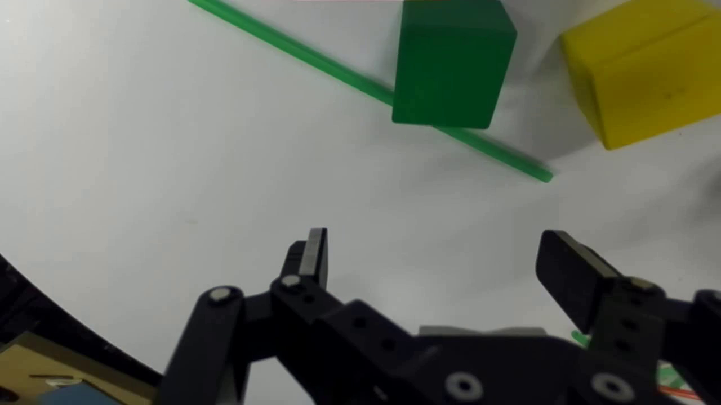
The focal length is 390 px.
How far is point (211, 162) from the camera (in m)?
0.293
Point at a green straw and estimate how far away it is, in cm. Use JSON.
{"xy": [519, 162], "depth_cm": 25.9}
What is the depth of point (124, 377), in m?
0.731
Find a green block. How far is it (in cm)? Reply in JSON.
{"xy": [457, 31], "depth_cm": 16.2}
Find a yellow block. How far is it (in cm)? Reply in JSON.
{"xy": [642, 51], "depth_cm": 16.0}
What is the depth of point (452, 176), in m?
0.275
